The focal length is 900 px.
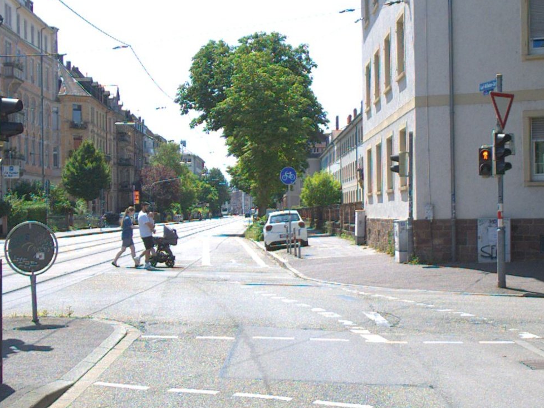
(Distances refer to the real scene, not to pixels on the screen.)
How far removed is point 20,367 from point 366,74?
26831 mm

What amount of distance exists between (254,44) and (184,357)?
54619 millimetres

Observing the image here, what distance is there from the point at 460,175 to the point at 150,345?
14.3 m

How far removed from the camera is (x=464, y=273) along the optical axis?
68.0ft

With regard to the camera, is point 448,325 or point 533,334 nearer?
point 533,334

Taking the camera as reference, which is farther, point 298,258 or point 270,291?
point 298,258

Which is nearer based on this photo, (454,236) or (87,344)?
(87,344)

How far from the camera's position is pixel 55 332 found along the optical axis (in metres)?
11.0

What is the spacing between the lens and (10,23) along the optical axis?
260 ft

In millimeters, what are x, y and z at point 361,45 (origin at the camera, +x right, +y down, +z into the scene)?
(3495, -5887, 35204)

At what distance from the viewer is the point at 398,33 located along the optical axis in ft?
85.3

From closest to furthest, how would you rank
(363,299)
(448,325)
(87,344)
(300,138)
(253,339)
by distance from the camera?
(87,344)
(253,339)
(448,325)
(363,299)
(300,138)

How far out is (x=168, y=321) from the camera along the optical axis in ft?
40.6

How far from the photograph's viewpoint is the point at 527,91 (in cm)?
2243

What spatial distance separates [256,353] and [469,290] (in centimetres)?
943

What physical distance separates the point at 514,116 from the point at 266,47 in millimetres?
41370

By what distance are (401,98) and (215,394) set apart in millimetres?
18999

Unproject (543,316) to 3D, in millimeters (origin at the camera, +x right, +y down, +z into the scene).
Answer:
(3913, 1542, 12940)

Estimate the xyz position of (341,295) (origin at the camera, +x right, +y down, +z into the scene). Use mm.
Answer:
(1311, 1628, 16861)

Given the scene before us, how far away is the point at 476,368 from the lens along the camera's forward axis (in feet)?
30.2

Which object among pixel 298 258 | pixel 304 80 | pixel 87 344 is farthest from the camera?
pixel 304 80

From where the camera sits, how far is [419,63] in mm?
23274

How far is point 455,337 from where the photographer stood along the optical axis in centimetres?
1134
